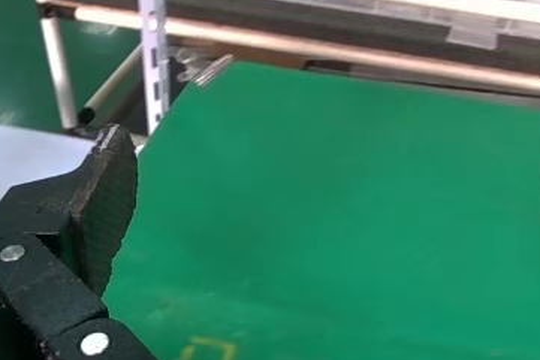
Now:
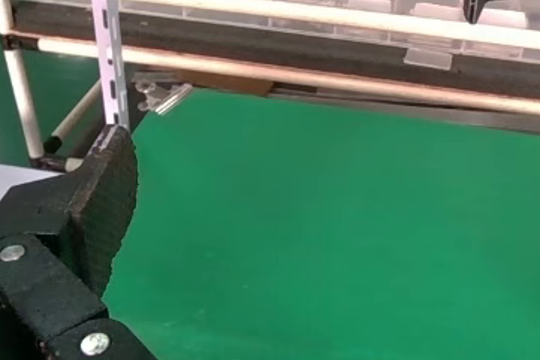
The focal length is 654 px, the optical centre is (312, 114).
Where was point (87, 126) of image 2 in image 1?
[121, 97]
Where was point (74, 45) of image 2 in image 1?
[112, 15]
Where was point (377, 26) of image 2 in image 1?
[421, 2]
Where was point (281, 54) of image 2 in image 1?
[321, 29]
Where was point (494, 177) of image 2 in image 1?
out of view
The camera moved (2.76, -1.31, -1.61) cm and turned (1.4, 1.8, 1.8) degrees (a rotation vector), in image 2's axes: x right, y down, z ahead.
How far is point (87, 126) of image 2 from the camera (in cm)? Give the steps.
In image 1: (121, 97)
Lens distortion: small
Corrected for the turn = (121, 97) rotated by (-1.4, -1.8, -1.8) degrees = (98, 119)
Parallax in x = 98 − 87 = 11 px
Pixels from centre = 98 − 312 = -214 px
Depth = (focal length × move right − pixels from centre × move ahead) ÷ parallax = (654 × 2.76 − (-214) × (-1.61)) ÷ 11 = (1805.04 − 344.54) ÷ 11 = 1460.5 ÷ 11 = 132.8 cm
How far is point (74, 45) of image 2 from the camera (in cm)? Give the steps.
In image 1: (112, 15)
Lens distortion: small
Corrected for the turn = (112, 15) rotated by (-1.4, -1.8, -1.8) degrees = (87, 37)
Parallax in x = 87 − 74 = 13 px
Pixels from centre = 87 − 312 = -225 px
Depth = (focal length × move right − pixels from centre × move ahead) ÷ parallax = (654 × 2.76 − (-225) × (-1.61)) ÷ 13 = (1805.04 − 362.25) ÷ 13 = 1442.79 ÷ 13 = 111.0 cm
